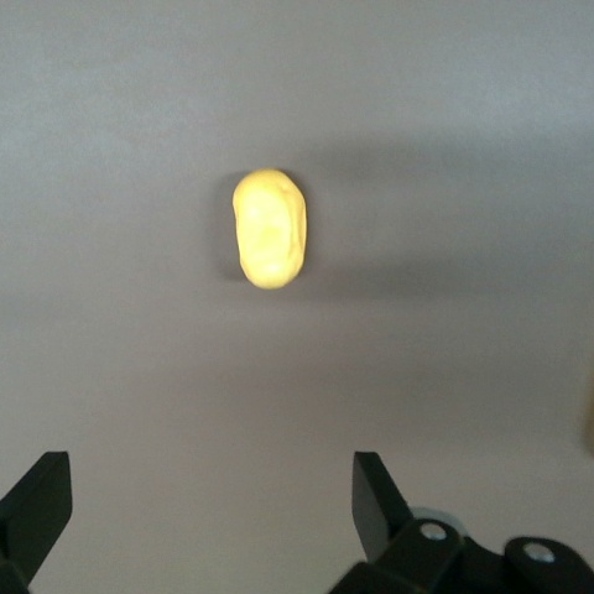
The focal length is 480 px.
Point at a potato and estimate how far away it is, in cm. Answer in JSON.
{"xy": [270, 229], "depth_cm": 34.3}
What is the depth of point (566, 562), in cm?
9.3
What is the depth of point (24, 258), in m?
0.42
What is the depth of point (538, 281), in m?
0.41
